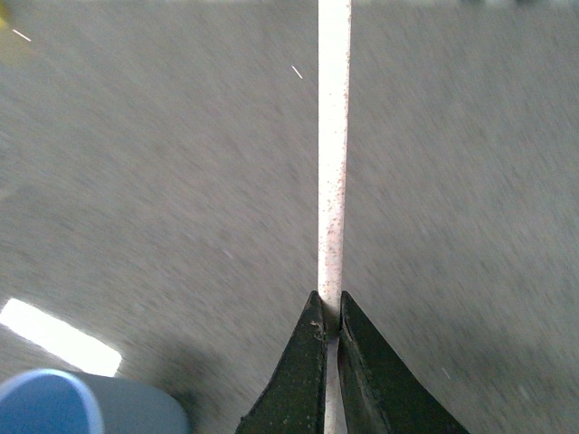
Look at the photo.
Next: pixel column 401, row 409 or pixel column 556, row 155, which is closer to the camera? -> pixel column 401, row 409
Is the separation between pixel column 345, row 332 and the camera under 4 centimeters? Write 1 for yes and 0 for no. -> 0
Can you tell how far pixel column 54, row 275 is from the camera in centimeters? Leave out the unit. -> 35.3
